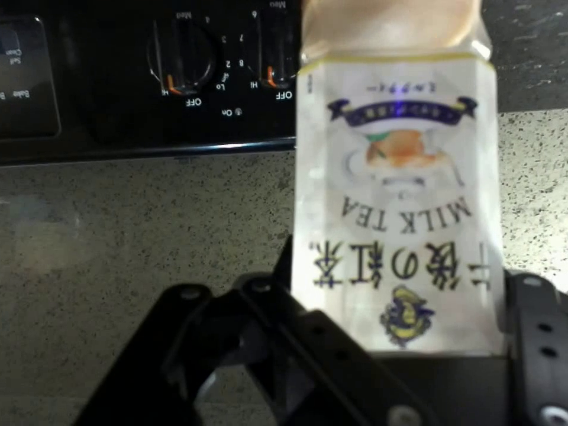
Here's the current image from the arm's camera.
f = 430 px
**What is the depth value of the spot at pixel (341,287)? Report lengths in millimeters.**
Roughly 129 mm.

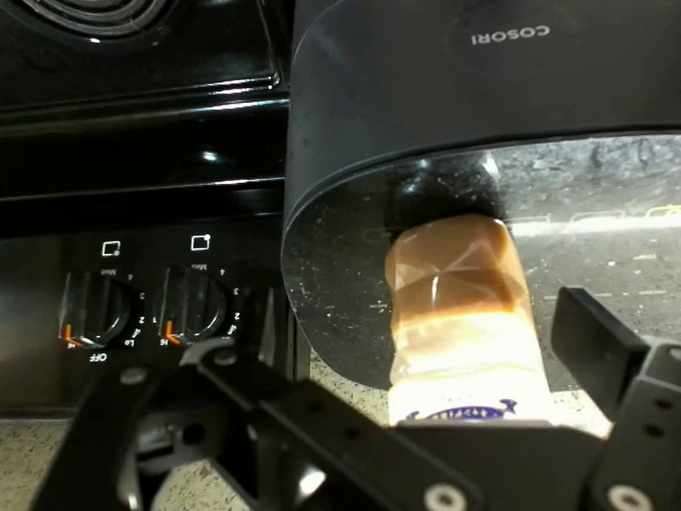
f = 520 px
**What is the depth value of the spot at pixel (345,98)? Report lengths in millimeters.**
Roughly 290 mm.

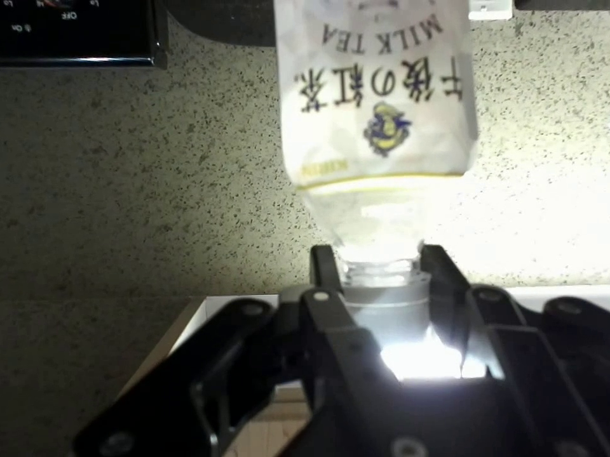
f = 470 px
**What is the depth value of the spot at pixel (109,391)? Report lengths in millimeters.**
Roughly 548 mm.

